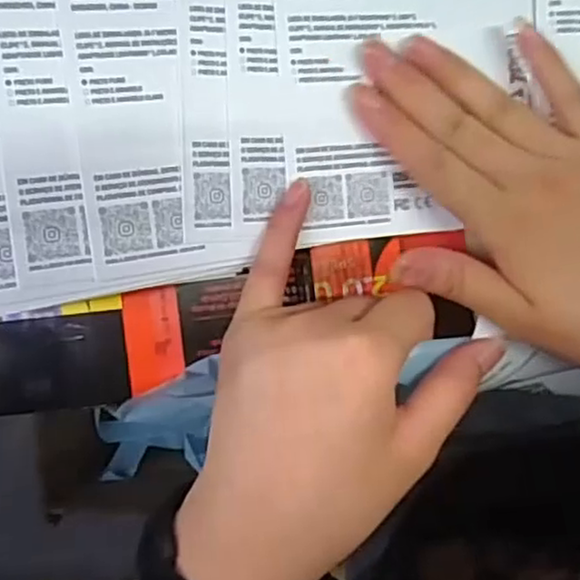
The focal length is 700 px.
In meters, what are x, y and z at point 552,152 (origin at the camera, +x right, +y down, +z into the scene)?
(0.093, -0.049, 0.245)

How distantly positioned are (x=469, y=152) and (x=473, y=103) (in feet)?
0.066

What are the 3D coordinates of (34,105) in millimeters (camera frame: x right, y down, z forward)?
(-83, -60, 221)

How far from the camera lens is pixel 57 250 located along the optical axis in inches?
9.03

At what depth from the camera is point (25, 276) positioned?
0.227 m

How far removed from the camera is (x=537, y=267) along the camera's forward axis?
0.780 feet

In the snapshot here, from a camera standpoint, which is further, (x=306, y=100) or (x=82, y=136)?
(x=306, y=100)

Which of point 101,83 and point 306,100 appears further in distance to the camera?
point 306,100

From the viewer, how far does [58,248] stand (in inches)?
9.03

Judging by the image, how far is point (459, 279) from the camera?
0.240m

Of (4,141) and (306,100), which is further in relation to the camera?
(306,100)

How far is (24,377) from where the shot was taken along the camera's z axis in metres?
0.309

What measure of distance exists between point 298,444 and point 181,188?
95mm

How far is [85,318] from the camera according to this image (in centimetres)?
30.2

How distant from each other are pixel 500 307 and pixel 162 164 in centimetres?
12.5

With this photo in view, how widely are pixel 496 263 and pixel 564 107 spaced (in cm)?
6.8

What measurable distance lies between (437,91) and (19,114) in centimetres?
14.5

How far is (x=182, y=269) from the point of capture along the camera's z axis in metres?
0.247

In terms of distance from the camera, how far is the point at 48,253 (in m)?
0.228

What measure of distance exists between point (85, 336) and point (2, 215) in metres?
0.090

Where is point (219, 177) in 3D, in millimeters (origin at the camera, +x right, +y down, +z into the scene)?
(-25, -40, 245)
